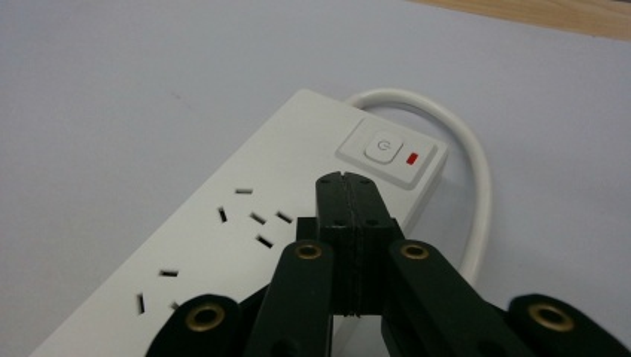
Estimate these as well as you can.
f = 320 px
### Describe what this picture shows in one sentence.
A closed black gripper is held over a white power strip with a switch and a red indicator, lying on a pale grey surface with its white cable curving beside it.

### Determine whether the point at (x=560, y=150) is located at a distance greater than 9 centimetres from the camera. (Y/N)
Y

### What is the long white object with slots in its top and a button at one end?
A power strip

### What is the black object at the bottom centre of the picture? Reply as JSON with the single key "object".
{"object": "gripper"}

